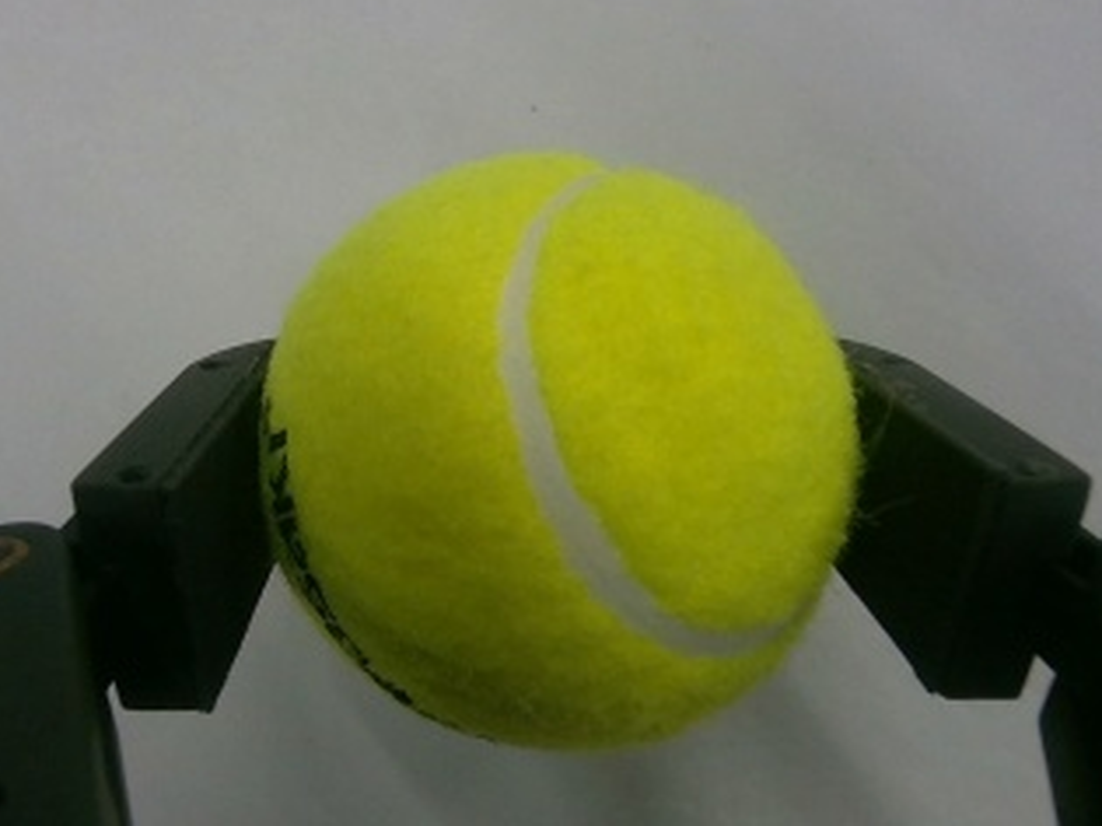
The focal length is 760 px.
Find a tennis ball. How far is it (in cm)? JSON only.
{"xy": [557, 414], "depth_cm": 6.4}
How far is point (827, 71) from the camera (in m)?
0.138
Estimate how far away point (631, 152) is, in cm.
13.6
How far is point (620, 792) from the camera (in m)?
0.116
